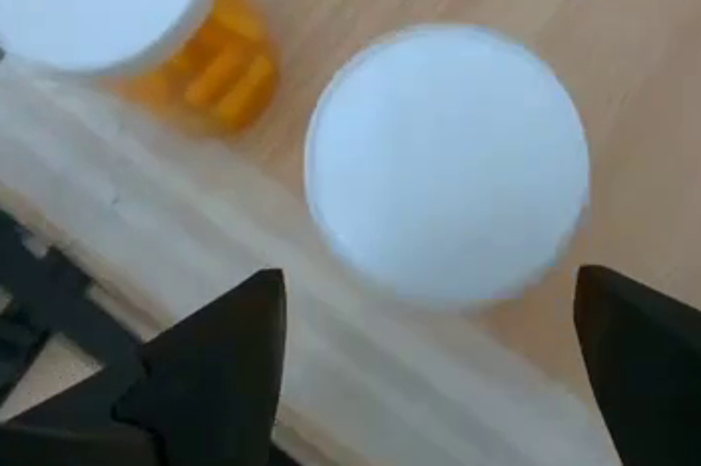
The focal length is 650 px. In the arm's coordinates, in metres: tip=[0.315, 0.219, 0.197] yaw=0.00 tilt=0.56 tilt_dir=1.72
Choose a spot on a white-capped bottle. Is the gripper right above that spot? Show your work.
White-capped bottle: at (449, 162)
Going straight down, the gripper lands at: (430, 298)
Offset right in the picture ≈ 0.003 m
Offset up in the picture ≈ 0.020 m
Picture right, in the arm's axes = (cos(yaw), sin(yaw)) = (cos(0.00), sin(0.00)) = (1.000, 0.000)
Picture up, in the arm's axes = (-sin(yaw), cos(yaw)) = (0.000, 1.000)
Move = offset right · picture right + offset up · picture up = 0.003 · (1.000, 0.000) + 0.020 · (0.000, 1.000) = (0.003, 0.020) m
Goal = tip + move = (0.315, 0.219) + (0.003, 0.020) = (0.318, 0.239) m
Distance to move = √(0.003² + 0.020²) = 0.02022 m
Lined up (within 0.02 m)? 0.02022 ≥ 0.02, so no
